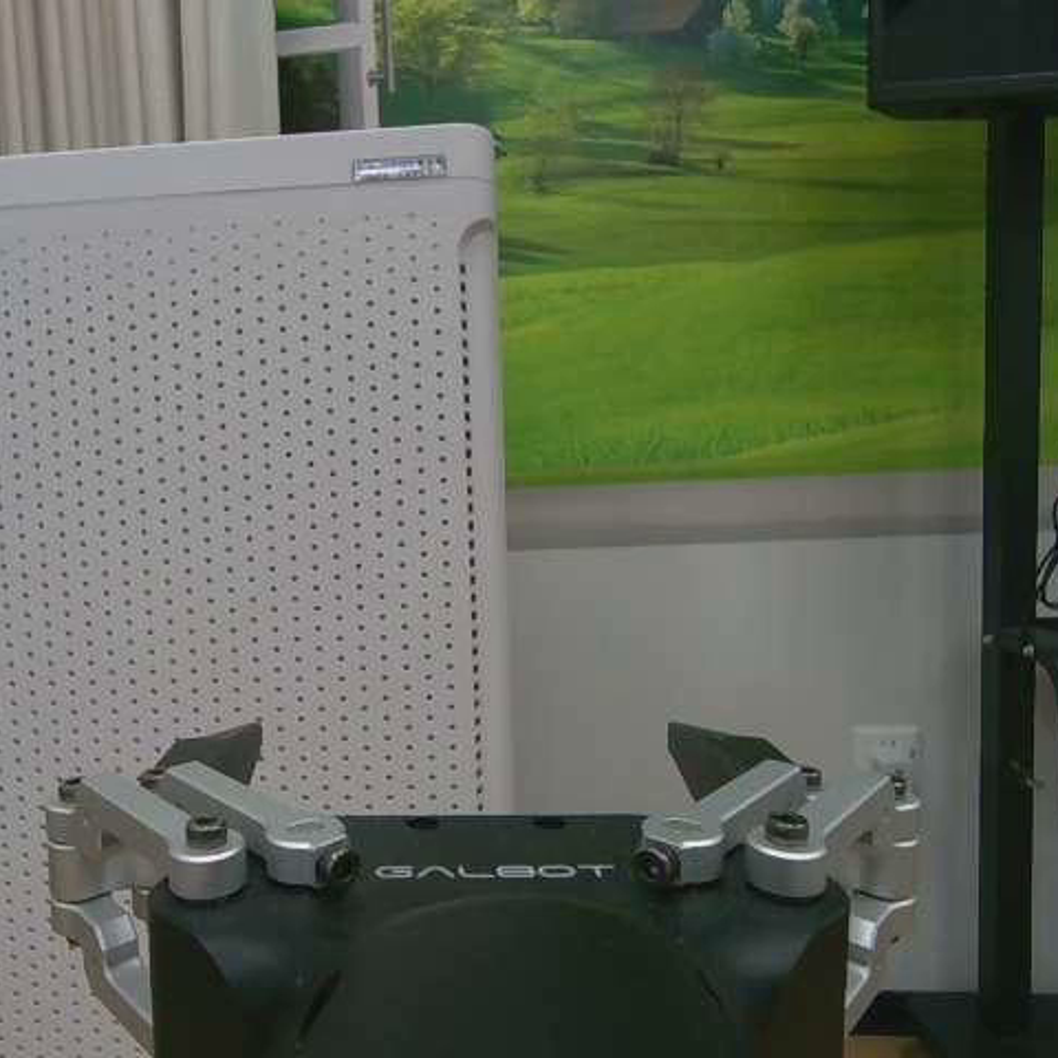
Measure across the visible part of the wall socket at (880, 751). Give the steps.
Actual span ≈ 8.9 cm
Opposite edges: (854, 751), (922, 751)
Span in the image = 922 − 854 = 68 px
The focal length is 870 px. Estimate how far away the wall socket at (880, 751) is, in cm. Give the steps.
Distance = focal length × actual span ÷ span in the image = 870 × 8.9 ÷ 68 = 113.9 cm
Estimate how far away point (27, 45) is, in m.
1.054
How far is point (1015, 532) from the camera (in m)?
1.001
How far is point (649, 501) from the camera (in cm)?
118.2
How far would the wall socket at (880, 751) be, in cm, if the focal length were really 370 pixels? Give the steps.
Distance = focal length × actual span ÷ span in the image = 370 × 8.9 ÷ 68 = 48.4 cm
